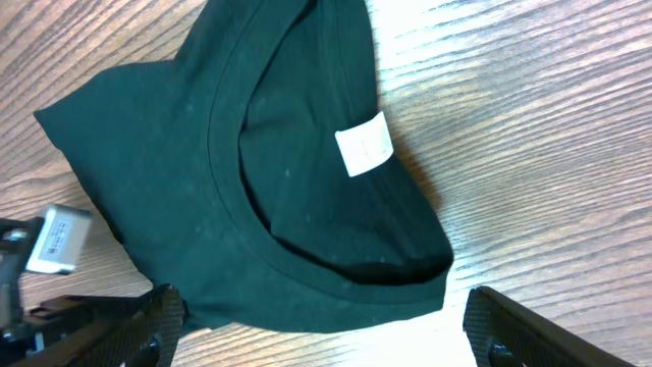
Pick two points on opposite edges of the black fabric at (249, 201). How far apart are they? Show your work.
Real size ≈ 23.8 cm
Edges: (190, 33), (295, 331)
Size in pixels = √((295 - 190)² + (331 - 33)²) = 316 px
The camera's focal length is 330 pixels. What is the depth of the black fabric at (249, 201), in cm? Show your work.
Depth = focal length · real size / size in pixels = 330 · 23.8 / 316 = 24.9 cm
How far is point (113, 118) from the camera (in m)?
0.249
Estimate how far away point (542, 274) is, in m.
0.226
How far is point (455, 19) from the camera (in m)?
0.191
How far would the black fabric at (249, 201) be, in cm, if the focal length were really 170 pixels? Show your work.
Depth = focal length · real size / size in pixels = 170 · 23.8 / 316 = 12.8 cm
